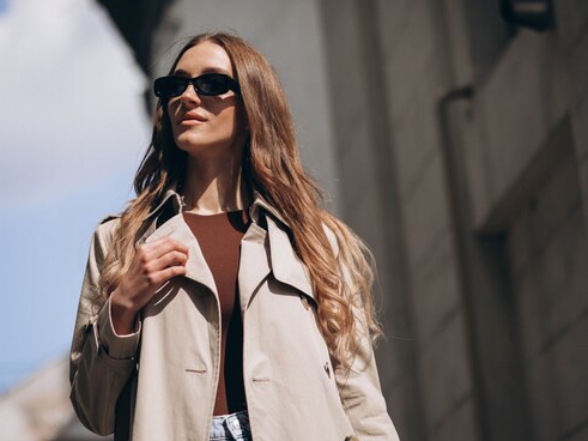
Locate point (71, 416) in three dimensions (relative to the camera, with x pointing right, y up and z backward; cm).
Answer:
(-590, -518, -3282)

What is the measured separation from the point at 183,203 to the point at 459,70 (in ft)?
18.7

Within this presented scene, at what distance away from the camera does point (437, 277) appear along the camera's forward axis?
9.59 metres

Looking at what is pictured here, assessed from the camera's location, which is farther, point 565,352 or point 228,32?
point 565,352

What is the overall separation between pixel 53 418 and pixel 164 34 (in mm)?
17262

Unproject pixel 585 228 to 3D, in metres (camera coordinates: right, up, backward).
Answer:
(1.65, -0.04, -7.08)

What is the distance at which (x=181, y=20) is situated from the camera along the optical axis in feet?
64.2

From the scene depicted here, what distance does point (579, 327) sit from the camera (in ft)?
23.3

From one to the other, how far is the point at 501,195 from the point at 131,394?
516 centimetres

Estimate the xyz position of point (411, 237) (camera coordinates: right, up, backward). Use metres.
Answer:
(0.99, -0.15, -10.46)

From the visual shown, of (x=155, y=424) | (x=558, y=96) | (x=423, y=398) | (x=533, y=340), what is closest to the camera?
(x=155, y=424)

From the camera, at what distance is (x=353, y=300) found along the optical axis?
3.78m

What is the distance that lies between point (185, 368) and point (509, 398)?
5.40 meters

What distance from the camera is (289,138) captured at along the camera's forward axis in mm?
3980

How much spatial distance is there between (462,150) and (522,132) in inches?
57.2

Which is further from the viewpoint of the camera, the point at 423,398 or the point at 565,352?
the point at 423,398

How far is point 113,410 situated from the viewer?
11.5 ft

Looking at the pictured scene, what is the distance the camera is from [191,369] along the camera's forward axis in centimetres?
338

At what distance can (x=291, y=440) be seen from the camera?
3343 millimetres

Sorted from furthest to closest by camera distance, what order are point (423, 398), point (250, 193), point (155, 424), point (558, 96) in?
point (423, 398) → point (558, 96) → point (250, 193) → point (155, 424)

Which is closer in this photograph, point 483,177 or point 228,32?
point 228,32

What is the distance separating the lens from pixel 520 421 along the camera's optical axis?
8.37 meters

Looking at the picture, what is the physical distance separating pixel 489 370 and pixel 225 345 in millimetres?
5263
